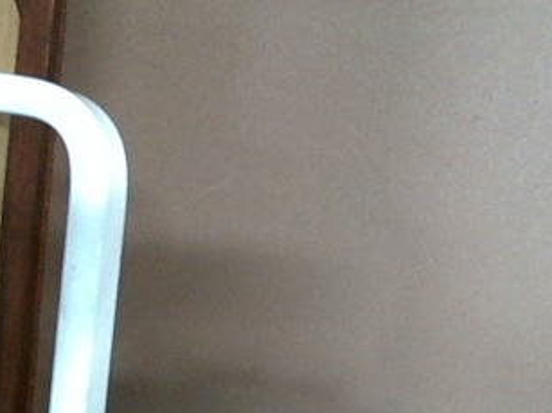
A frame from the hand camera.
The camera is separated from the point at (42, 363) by 24.2 cm.
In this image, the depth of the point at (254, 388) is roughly 27.9 cm.
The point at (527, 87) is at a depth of 25.9 cm.
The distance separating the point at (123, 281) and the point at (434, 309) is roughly 12.7 cm.
